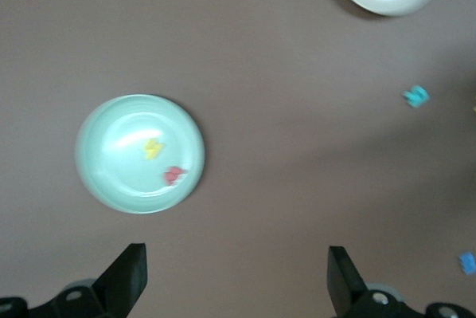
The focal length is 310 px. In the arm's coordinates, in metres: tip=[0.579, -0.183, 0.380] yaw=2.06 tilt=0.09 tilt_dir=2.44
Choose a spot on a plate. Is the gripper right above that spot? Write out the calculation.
Plate: pixel (140, 151)
Going straight down, the gripper lands at: (234, 167)
Error right in the picture ≈ -0.160 m
Error up in the picture ≈ 0.035 m
Picture right, in the arm's axes = (cos(yaw), sin(yaw)) = (cos(2.06), sin(2.06)) = (-0.470, 0.883)
Picture up, in the arm's axes = (-sin(yaw), cos(yaw)) = (-0.883, -0.470)
Move = error right × picture right + error up × picture up = -0.160 × (-0.470, 0.883) + 0.035 × (-0.883, -0.470) = (0.044, -0.158) m
Goal = tip + move = (0.579, -0.183) + (0.044, -0.158) = (0.623, -0.341) m
Length of the move = √(0.044² + (-0.158)²) = 0.164 m
Lined up (within 0.02 m)? 0.164 ≥ 0.02, so no
